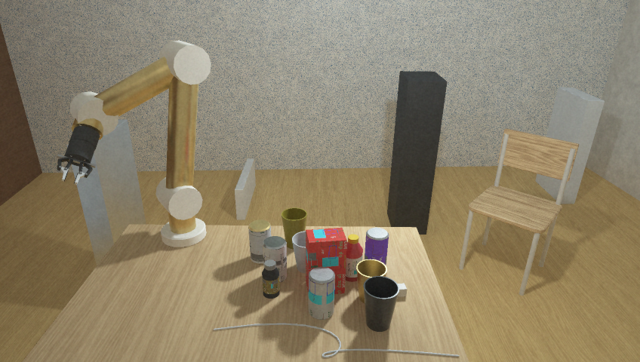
Q1. Let me know the depth of the bottle at pixel (270, 280).
A1. Around 1.15 meters.

Q2. Determine whether the spot at pixel (494, 327) or the can at pixel (376, 244) is closer to the camera.
A2. The can at pixel (376, 244).

Q3. Check whether the distance from the camera to the spot at pixel (396, 290) is below 0.4 meters.
A3. No.

Q4. How far from the camera would you say the spot at pixel (138, 221) is?
A4. Around 2.47 meters.

Q5. Is the spot at pixel (280, 283) more distant from the camera than 0.6 meters?
A5. Yes.

